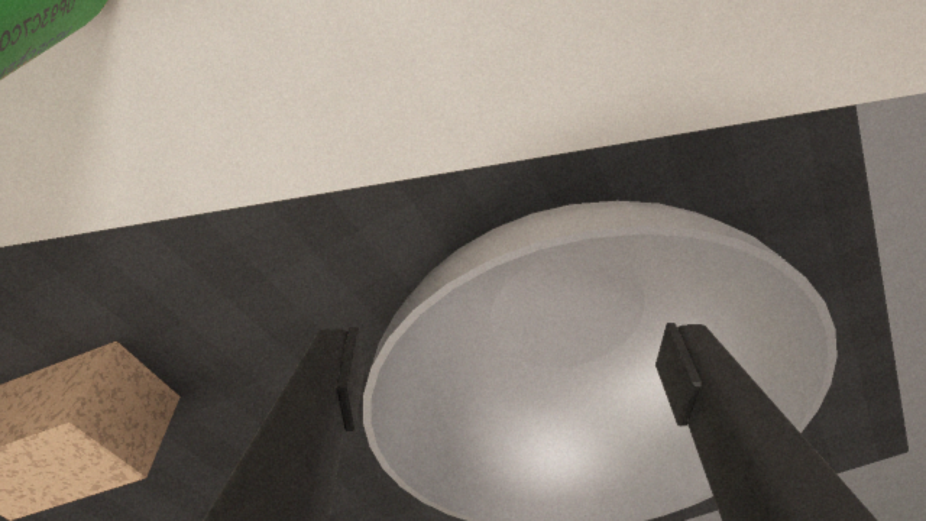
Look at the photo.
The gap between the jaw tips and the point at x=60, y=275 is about 22.3 centimeters.
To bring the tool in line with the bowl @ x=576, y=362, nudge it right.
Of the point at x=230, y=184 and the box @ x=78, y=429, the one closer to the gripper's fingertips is the point at x=230, y=184.
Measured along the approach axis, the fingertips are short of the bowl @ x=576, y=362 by 11.8 centimeters.
